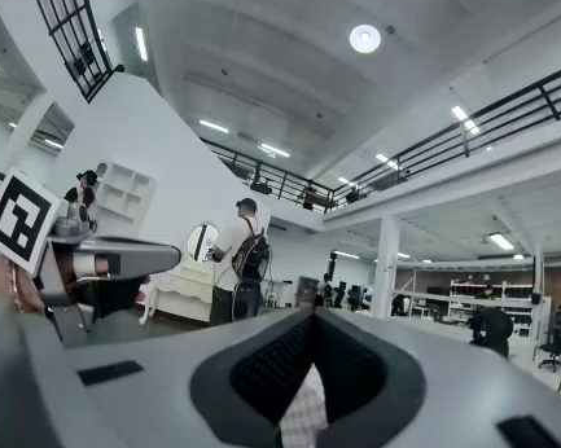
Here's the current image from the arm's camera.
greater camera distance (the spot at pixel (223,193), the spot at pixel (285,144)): spot at pixel (285,144)
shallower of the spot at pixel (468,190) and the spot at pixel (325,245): spot at pixel (468,190)
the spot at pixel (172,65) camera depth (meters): 5.14
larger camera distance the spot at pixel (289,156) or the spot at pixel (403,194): spot at pixel (289,156)
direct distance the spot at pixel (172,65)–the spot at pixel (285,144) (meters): 5.10
